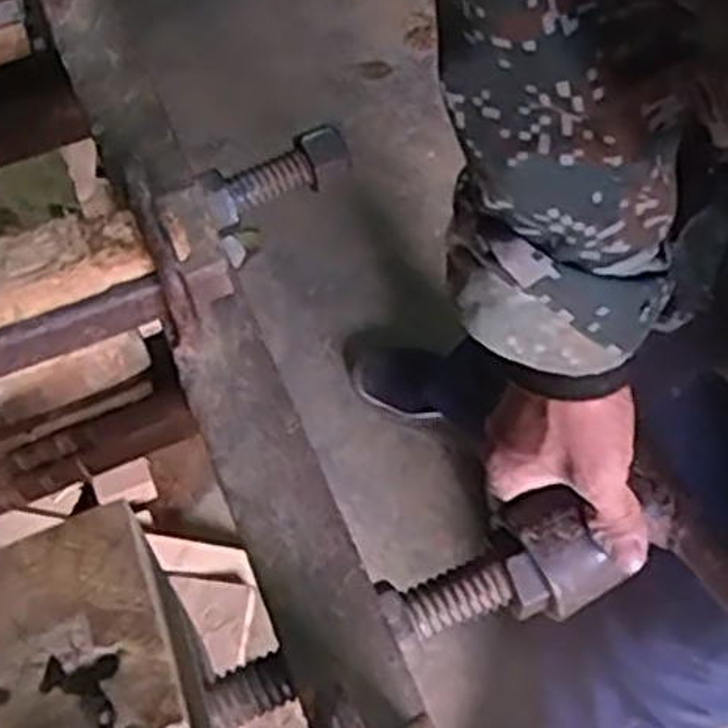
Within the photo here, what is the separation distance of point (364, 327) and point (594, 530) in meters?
0.922

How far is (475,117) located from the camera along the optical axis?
0.410 meters

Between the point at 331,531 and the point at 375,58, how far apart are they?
52.04 inches

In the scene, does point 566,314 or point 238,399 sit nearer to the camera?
point 566,314

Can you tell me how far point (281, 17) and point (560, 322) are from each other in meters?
1.455

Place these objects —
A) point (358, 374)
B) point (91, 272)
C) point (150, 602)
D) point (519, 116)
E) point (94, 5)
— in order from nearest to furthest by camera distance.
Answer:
1. point (519, 116)
2. point (150, 602)
3. point (91, 272)
4. point (94, 5)
5. point (358, 374)

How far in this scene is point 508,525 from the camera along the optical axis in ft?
1.797

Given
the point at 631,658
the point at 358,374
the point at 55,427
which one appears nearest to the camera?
the point at 55,427

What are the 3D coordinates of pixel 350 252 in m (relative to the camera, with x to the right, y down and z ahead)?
(-0.022, -0.179, 1.507)

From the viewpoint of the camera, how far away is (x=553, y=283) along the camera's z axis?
0.445 meters

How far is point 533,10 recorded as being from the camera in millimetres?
341

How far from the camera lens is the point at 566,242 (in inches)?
17.16

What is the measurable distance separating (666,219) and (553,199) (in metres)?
0.066

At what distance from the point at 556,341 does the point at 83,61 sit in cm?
41.3

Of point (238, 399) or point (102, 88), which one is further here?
point (102, 88)

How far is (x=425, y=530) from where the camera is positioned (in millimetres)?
1361

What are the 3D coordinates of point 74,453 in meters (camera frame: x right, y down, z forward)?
(-0.196, 0.059, 0.646)

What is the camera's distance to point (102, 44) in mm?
681

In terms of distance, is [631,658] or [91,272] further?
[631,658]

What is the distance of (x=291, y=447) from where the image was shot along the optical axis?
0.521 metres

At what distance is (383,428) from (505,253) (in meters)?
0.921

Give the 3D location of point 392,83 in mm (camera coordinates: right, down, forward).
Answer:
(51, -494, 1646)

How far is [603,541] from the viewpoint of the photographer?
0.524 metres
